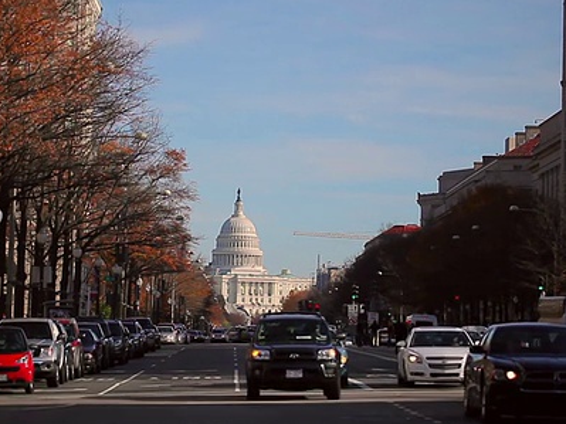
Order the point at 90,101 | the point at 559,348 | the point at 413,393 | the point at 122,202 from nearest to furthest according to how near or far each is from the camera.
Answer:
the point at 559,348
the point at 413,393
the point at 90,101
the point at 122,202

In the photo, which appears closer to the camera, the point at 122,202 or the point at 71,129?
the point at 71,129

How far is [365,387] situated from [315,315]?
19.9ft

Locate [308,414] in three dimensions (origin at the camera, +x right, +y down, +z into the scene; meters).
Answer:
(0.44, 3.46, 26.35)

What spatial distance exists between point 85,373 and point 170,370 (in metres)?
4.14

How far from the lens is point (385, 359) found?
68709 millimetres

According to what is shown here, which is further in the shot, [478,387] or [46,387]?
[46,387]

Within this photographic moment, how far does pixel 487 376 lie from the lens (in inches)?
945

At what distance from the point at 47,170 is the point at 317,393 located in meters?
16.8

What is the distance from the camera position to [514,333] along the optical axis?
81.7 ft

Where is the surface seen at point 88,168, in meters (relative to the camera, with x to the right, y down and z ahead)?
(-6.95, -1.57, 55.06)

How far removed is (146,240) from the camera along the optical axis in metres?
79.4

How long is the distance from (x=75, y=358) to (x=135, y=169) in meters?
24.7

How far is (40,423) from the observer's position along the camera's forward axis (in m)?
24.0

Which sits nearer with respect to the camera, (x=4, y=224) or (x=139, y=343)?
(x=4, y=224)

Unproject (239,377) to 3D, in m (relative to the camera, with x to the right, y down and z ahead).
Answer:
(-1.32, 4.97, 46.20)

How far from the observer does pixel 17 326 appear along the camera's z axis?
38786 mm

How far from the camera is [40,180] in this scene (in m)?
49.4

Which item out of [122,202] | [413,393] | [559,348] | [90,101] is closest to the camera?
[559,348]

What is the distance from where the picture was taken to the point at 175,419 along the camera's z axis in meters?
25.1

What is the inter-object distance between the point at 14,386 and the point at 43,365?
269 cm

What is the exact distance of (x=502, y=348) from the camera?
2471 cm

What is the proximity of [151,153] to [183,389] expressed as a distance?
24.9 metres
